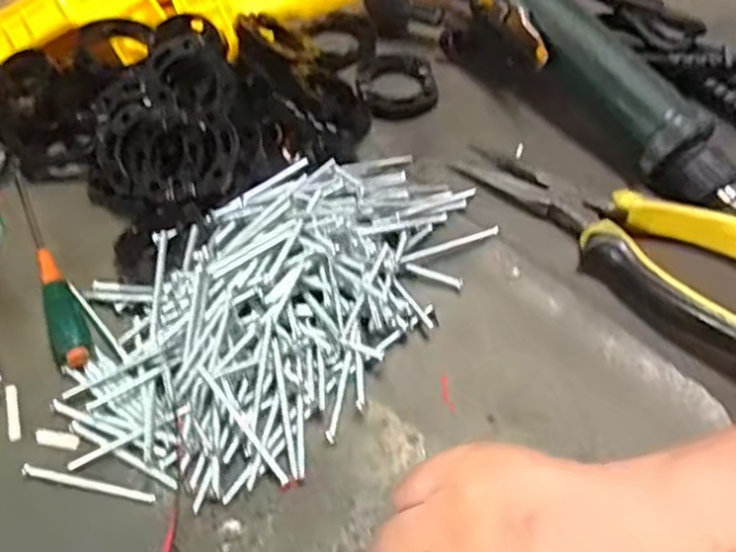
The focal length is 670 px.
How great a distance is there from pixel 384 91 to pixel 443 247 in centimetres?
14.2

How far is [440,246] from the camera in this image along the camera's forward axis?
0.368 m

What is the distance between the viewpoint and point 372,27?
490 millimetres

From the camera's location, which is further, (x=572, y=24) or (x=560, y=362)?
(x=572, y=24)

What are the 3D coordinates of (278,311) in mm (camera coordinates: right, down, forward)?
(-44, 17, 322)

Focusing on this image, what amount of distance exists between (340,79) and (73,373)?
0.836 ft

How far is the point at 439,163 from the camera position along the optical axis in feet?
1.366

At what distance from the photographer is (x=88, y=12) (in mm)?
476

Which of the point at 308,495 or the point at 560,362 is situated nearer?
the point at 308,495

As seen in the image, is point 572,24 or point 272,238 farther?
point 572,24

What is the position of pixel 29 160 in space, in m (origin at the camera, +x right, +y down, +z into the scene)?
(-0.207, -0.071, 0.401)

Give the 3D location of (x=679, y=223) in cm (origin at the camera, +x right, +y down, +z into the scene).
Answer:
(16.4, -2.7, 37.0)

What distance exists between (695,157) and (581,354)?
139 mm

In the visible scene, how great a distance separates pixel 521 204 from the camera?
1.283ft

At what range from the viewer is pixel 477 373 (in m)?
0.327

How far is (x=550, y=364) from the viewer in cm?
33.0

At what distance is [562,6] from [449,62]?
84mm

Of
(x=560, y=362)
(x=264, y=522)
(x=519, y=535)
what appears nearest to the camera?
(x=519, y=535)

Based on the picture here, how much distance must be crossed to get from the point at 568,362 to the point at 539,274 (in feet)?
0.173

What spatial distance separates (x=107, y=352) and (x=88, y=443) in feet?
0.156

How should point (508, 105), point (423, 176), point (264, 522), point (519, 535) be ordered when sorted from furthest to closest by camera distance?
point (508, 105) → point (423, 176) → point (264, 522) → point (519, 535)

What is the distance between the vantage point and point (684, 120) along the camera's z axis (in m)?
0.387

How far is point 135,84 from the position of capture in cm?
38.2
